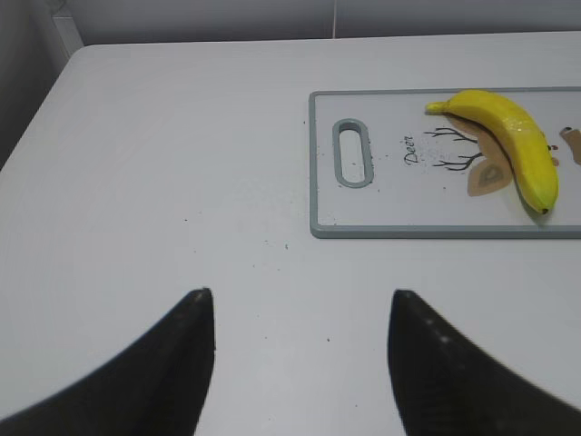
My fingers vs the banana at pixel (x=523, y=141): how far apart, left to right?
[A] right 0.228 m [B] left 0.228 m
[A]

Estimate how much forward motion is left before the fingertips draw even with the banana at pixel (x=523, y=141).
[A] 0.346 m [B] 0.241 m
[A]

